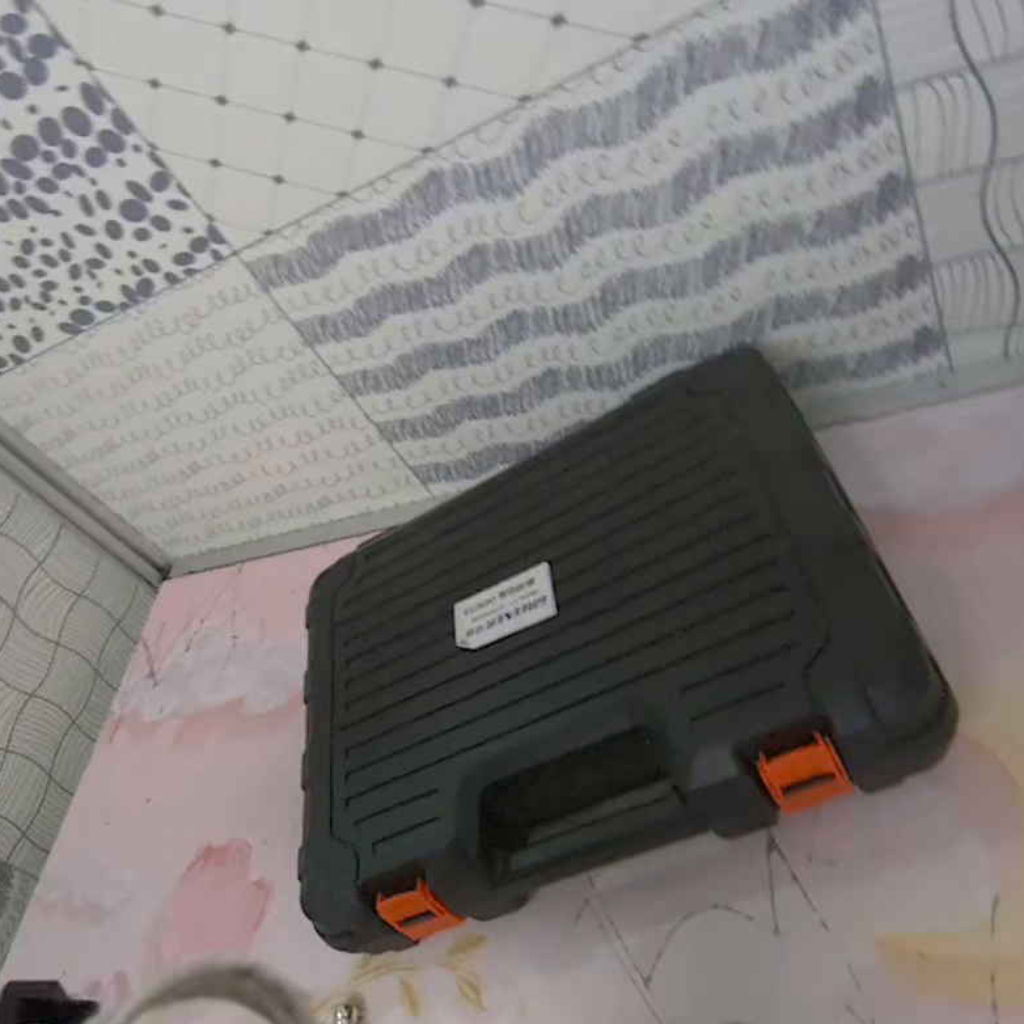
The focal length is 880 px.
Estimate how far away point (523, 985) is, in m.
0.507
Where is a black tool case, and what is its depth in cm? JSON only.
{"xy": [723, 681], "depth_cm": 44.9}
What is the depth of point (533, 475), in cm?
61.3
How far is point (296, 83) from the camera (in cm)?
52.9
